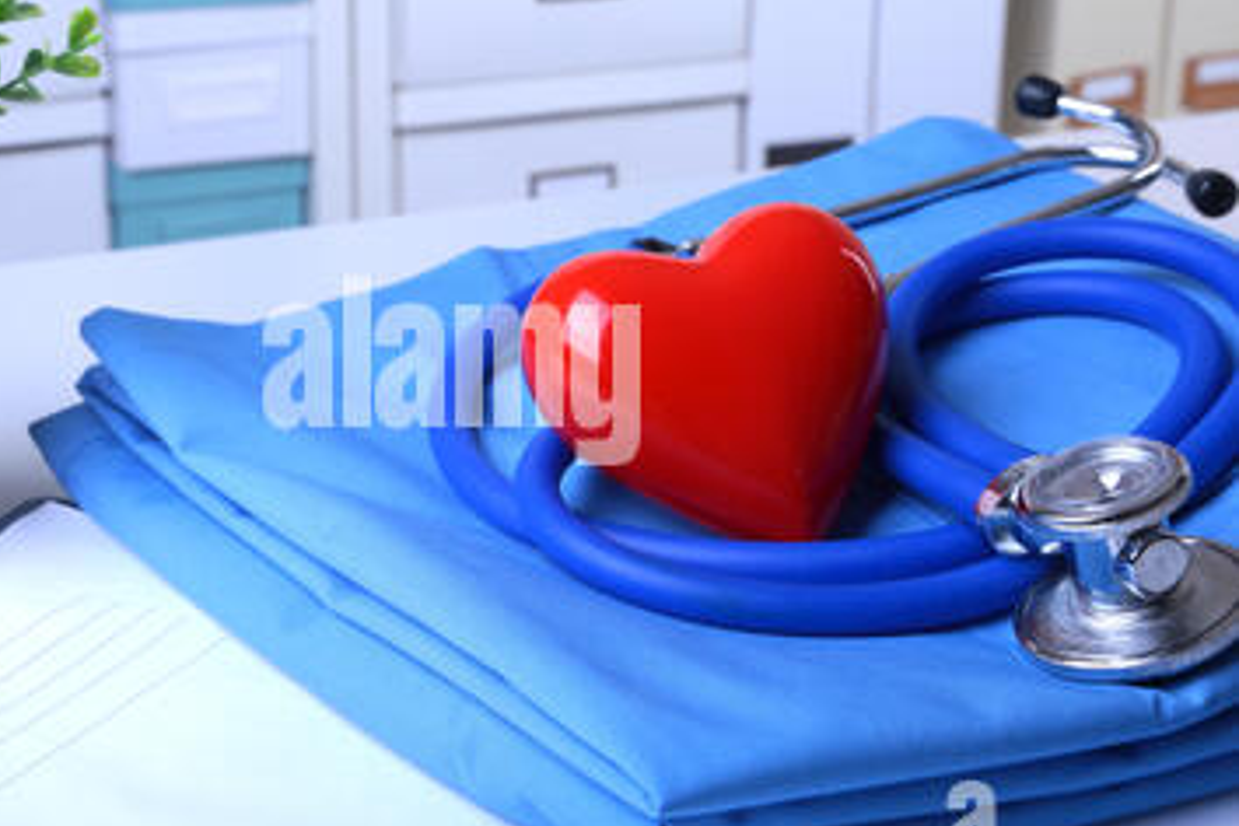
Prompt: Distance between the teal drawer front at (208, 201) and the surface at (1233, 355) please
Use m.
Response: Approximately 1.26 m

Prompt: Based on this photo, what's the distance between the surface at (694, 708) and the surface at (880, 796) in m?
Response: Approximately 0.08 m

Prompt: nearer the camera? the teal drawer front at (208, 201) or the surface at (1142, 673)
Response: The surface at (1142, 673)

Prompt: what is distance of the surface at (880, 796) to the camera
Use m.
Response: Approximately 1.26 m

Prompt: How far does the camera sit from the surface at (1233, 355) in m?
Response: Approximately 1.41 m

